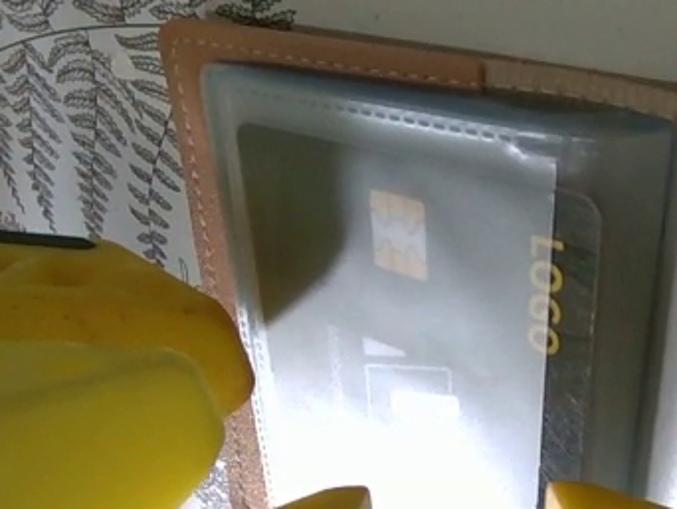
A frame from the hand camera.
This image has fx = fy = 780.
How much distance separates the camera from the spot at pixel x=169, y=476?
approx. 3.8 inches
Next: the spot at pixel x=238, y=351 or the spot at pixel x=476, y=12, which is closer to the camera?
the spot at pixel x=476, y=12
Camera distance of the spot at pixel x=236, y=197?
approx. 4.6 inches
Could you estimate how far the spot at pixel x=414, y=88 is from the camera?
approx. 3.8 inches
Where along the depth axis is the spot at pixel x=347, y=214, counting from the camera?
approx. 4.0 inches
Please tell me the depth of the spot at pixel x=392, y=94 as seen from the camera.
approx. 3.7 inches
